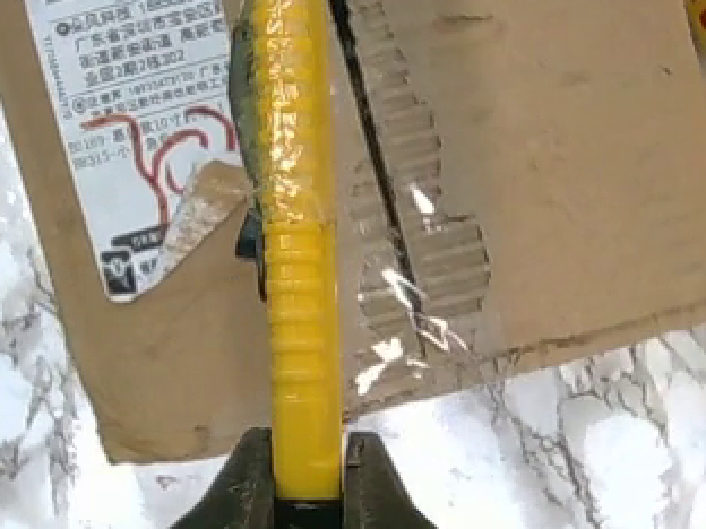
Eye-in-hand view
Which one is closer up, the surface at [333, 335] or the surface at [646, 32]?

The surface at [333, 335] is in front.

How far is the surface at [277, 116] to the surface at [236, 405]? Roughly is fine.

I get 5 inches.

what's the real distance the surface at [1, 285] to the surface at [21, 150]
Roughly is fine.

Somewhere around 8 inches.

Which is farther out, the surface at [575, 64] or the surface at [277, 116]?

The surface at [575, 64], it's more distant.

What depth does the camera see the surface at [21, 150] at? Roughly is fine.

It's about 9 inches away.

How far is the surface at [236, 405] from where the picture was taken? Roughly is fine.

Roughly 9 inches from the viewpoint.

